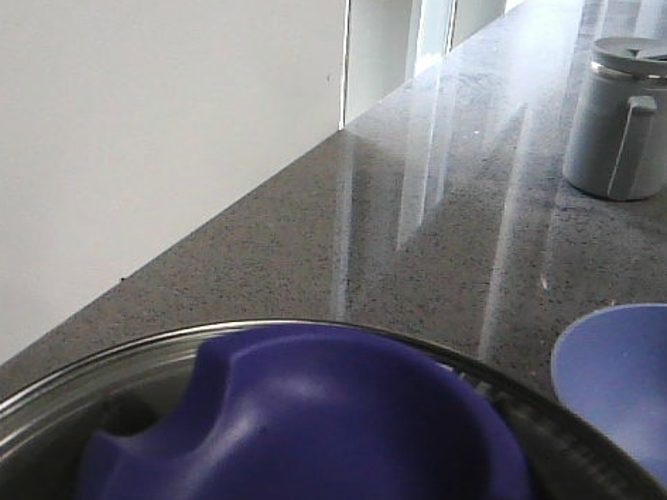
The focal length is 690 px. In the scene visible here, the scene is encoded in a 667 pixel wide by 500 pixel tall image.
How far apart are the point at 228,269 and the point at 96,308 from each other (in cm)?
9.7

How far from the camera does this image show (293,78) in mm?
625

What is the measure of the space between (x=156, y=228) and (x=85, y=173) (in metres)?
0.091

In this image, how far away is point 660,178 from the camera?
62.9 cm

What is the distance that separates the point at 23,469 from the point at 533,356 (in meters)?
0.392

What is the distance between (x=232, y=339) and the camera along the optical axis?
10.4cm

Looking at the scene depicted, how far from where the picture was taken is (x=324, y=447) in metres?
0.096

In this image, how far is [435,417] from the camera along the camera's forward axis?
9.8cm

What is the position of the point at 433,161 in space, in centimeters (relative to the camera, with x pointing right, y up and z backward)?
(9.8, 8.7, -69.0)

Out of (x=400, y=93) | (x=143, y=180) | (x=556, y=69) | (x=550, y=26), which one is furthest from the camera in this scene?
(x=550, y=26)

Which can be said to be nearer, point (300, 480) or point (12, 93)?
point (300, 480)

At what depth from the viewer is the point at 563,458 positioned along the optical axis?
0.094 m

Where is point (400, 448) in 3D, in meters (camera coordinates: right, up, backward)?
(0.009, -0.027, -0.097)

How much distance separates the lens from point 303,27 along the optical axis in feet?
2.025

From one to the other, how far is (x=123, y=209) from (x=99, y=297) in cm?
6.1

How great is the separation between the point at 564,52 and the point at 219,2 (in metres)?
0.714

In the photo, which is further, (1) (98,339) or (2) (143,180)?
(2) (143,180)

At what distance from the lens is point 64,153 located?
0.399 metres

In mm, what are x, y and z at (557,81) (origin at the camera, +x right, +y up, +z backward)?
(293, 221, -933)

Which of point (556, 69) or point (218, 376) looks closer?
point (218, 376)

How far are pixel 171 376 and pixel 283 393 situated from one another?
68 millimetres

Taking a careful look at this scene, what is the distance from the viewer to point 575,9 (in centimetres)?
133.4

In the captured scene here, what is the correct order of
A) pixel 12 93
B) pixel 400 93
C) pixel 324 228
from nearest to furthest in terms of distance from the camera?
1. pixel 12 93
2. pixel 324 228
3. pixel 400 93
